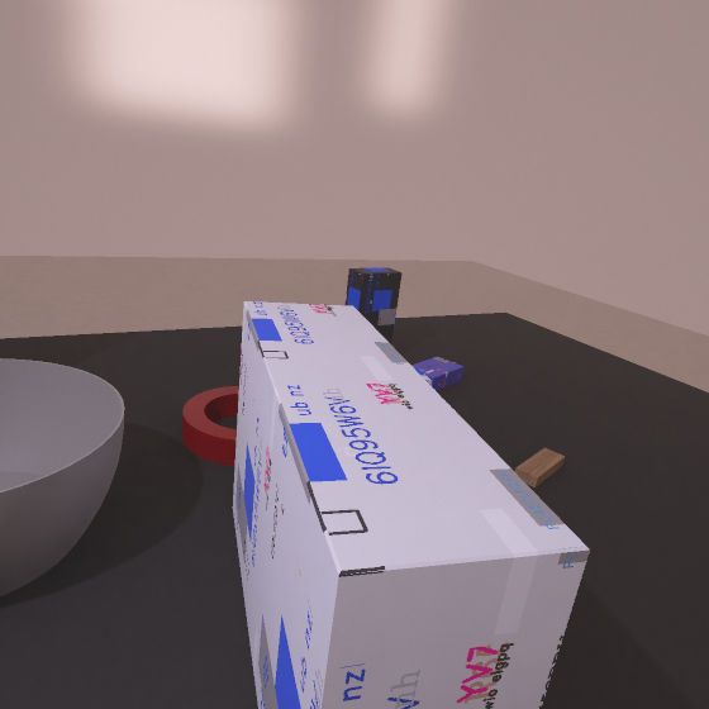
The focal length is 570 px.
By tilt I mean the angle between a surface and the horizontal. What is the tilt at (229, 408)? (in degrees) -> 90
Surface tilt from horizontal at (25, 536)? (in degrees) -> 77
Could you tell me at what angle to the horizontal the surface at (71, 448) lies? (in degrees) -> 65
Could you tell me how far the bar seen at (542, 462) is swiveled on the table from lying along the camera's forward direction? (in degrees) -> 39
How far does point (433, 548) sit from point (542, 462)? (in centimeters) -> 39.5
